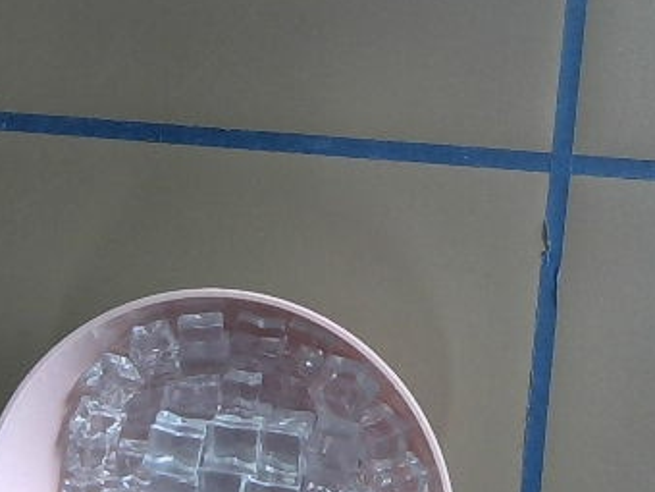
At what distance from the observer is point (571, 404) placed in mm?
449

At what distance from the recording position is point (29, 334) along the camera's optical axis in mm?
477

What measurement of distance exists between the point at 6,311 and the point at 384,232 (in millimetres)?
204

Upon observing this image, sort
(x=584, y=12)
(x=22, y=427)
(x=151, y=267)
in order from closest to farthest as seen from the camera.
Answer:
(x=22, y=427) < (x=584, y=12) < (x=151, y=267)

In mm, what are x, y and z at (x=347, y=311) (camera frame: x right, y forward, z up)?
(11, 459, -34)

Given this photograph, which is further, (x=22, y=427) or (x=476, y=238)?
(x=476, y=238)

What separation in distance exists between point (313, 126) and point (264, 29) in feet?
0.18

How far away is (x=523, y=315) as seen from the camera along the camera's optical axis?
0.45 m

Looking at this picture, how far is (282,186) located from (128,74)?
0.326 feet

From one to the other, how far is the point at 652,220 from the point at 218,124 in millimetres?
226

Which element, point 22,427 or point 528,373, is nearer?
point 22,427

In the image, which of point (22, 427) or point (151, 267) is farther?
point (151, 267)

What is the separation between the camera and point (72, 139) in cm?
47.0

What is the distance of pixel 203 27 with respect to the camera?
0.46 metres

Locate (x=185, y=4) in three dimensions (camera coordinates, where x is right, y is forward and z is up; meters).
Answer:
(-0.073, 0.461, 0.124)

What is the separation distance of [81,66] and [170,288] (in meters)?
0.12

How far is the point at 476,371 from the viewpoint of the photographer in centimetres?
45.3

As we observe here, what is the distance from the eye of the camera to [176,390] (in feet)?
1.37

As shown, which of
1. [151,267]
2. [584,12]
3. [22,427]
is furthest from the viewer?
[151,267]

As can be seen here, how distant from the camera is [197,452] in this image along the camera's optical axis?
415 millimetres

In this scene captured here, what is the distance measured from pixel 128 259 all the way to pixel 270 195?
0.08 metres

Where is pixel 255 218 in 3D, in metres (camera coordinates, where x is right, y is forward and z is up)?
(-0.037, 0.462, 0.014)

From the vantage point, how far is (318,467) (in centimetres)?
41.0
